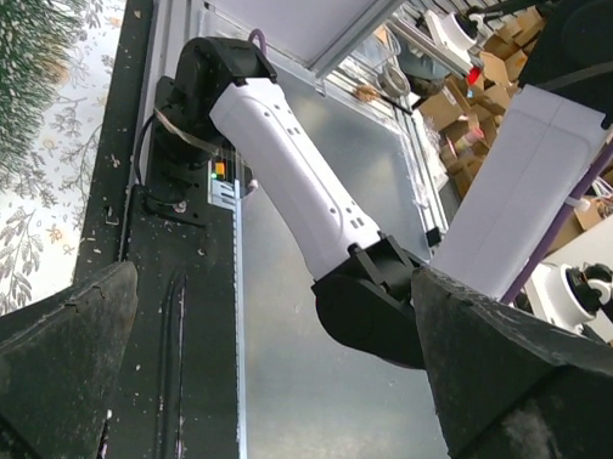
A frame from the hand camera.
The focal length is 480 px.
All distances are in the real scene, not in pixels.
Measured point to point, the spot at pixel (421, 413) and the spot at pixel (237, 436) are 27.5 centimeters apart.
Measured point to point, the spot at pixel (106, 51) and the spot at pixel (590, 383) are 58.9 centimeters apart.
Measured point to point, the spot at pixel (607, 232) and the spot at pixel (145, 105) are 300.9 centimeters apart.
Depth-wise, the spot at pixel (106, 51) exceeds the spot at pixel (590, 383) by 46.8 centimeters.
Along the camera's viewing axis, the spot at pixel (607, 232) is 284.2 centimeters out.
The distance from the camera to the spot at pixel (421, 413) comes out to 60.5 centimeters.
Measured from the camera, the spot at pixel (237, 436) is 42.6 centimeters away.
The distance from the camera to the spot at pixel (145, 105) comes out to 54.0 centimeters.
